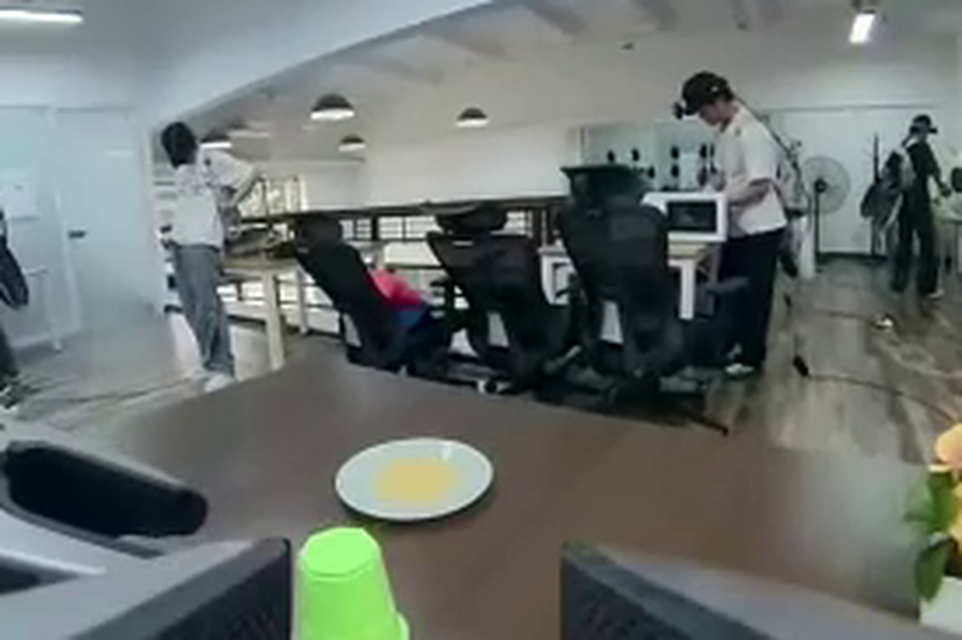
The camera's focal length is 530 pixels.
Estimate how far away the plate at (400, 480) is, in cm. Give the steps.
Real size ~ 15.4 cm
Edges: (337, 479), (491, 479)
Apparent size = 491 - 337 = 154 px
Distance from the camera = focal length * real size / apparent size = 530 * 15.4 / 154 = 53.0 cm
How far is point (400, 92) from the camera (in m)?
5.139
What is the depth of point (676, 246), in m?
2.357
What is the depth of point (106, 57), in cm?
474.4
